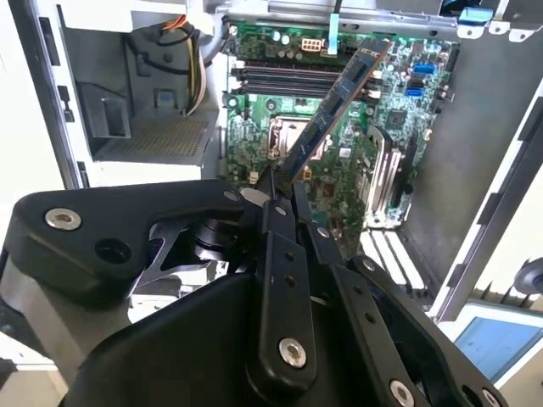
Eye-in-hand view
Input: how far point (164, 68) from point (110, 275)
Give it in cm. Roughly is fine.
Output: Around 35 cm
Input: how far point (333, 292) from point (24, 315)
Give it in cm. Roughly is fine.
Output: Around 7 cm
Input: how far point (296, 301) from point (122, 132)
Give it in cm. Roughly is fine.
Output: Around 22 cm
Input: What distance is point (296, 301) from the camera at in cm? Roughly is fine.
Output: Around 8 cm
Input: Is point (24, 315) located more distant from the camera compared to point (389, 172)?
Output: No
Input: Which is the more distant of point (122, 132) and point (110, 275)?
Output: Point (122, 132)
